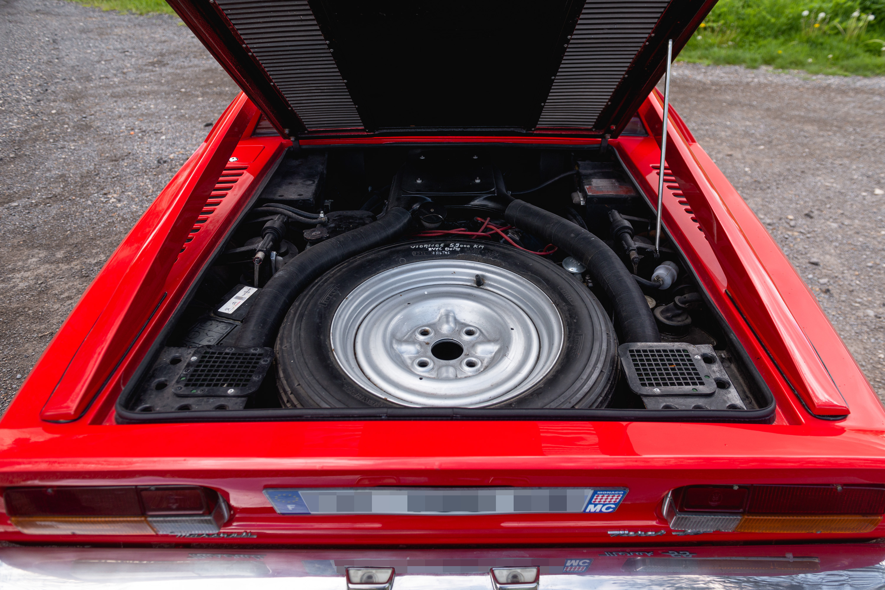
The black corrugated hose near (312,269) appears at a camera distance of 132 cm.
Of the hood prop rod and the red taillight lens near (115,510), the one sitting further away is the hood prop rod.
Between the point at (496,344) and the point at (825,466), the one closer to the camera is the point at (825,466).
Along the camera's viewing axis, the black rubber trim near (449,417) is 91 cm out.
For the point at (405,95) versus the point at (153,376), closer to the camera is the point at (153,376).
Between the hood prop rod near (664,147) and the black corrugated hose near (312,269), the distance is 79 cm.
